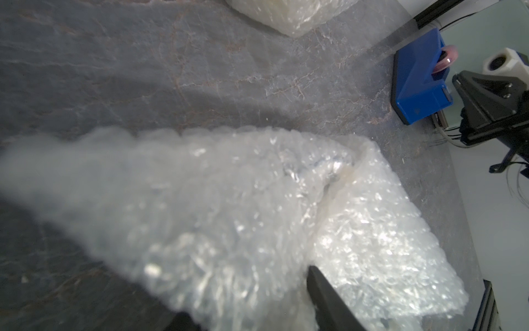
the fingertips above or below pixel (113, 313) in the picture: above
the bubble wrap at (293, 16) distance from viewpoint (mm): 121
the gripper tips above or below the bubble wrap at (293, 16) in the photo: below
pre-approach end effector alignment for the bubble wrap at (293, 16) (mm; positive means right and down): [20, -115]
